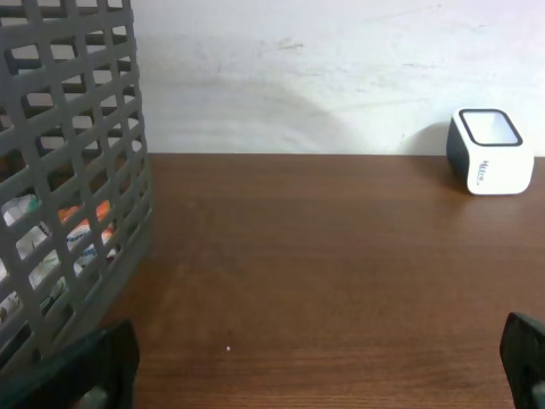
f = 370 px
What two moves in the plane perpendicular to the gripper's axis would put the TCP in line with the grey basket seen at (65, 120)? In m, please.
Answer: In the gripper's frame, pointing the fingers straight at the grey basket seen at (65, 120) calls for a shift of 0.137 m left and 0.027 m up.
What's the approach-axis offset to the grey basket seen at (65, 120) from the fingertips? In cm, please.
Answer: The axial distance from the jaws to the grey basket seen at (65, 120) is 12.4 cm.
